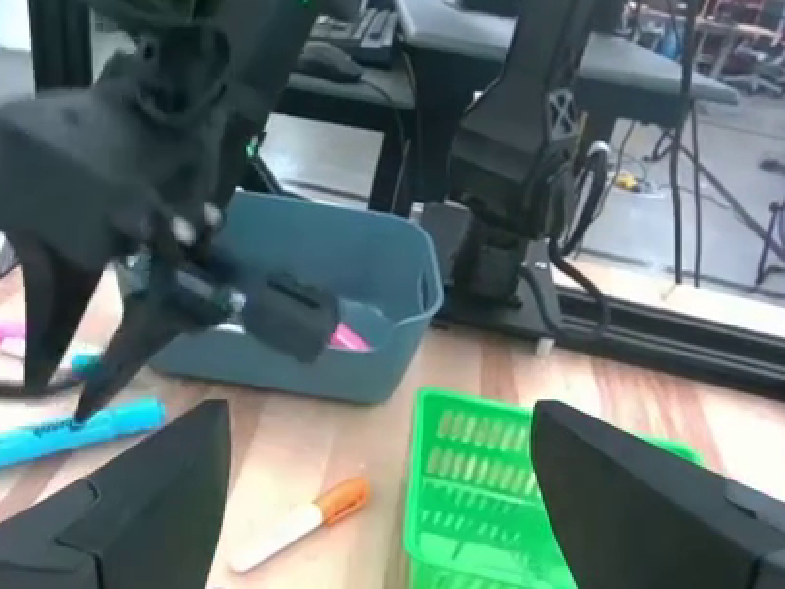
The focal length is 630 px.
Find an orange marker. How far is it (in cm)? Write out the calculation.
Pixel: (344, 500)
Endpoints: (231, 564), (369, 485)
Span in the image = √((369 - 231)² + (564 - 485)²) = 159 px
Actual span ≈ 8.5 cm
Depth = focal length × actual span / span in the image = 630 × 8.5 / 159 = 33.7 cm
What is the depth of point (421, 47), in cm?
83.5
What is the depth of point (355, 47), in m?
0.945
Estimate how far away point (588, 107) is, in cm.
89.4
